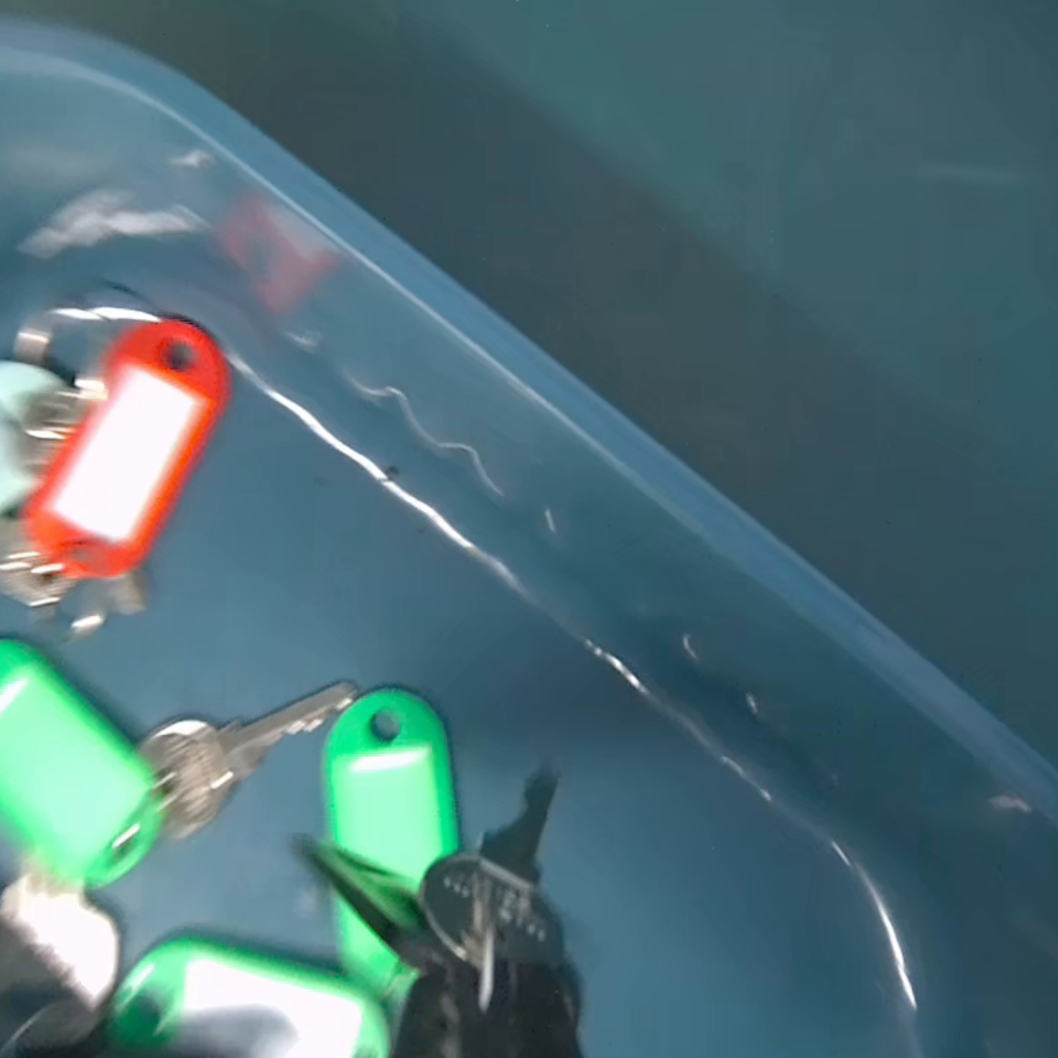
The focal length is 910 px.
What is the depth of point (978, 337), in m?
0.203
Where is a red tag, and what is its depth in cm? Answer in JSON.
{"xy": [96, 514], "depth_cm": 16.8}
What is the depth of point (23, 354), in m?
0.172
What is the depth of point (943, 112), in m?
0.211
